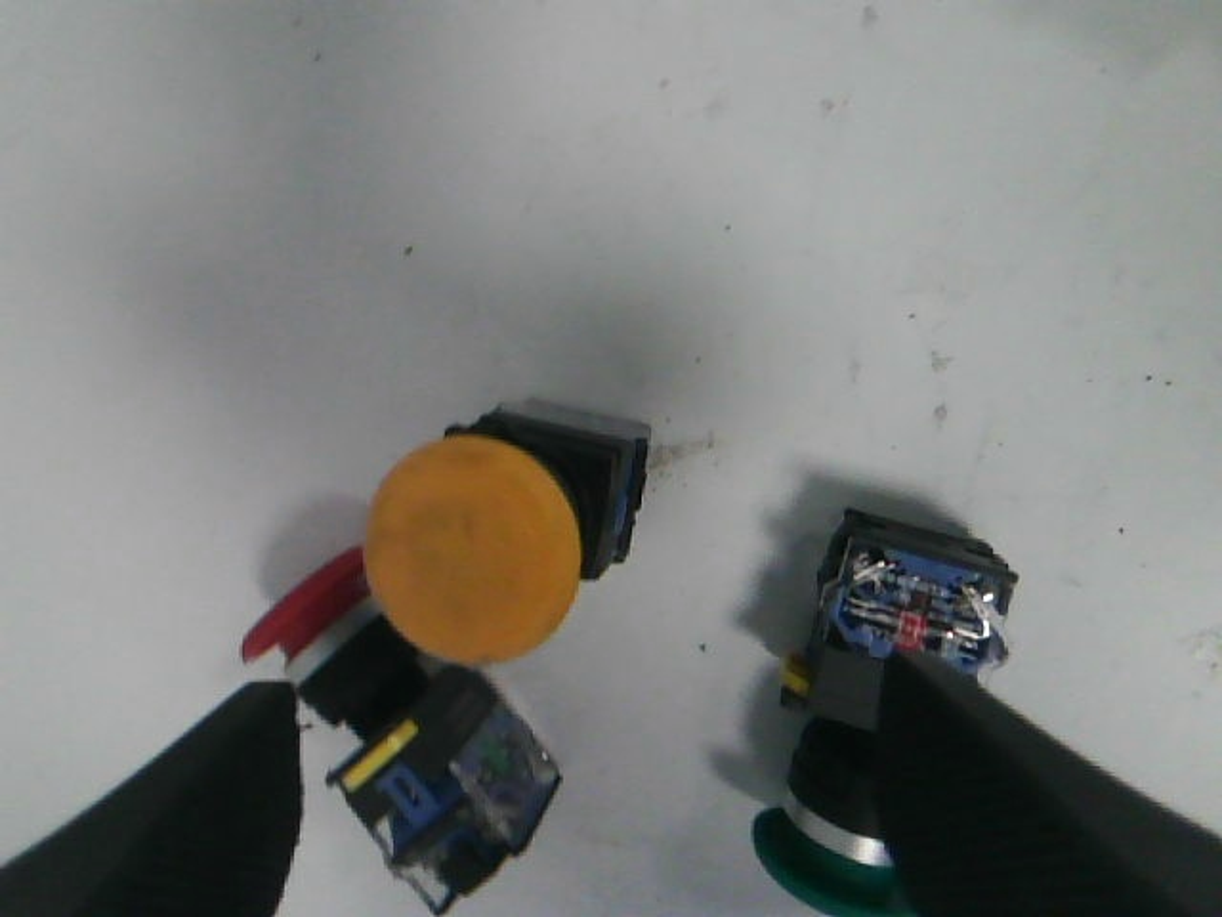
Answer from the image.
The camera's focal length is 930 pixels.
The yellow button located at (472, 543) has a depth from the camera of 16cm.
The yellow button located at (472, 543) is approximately 4cm in width.
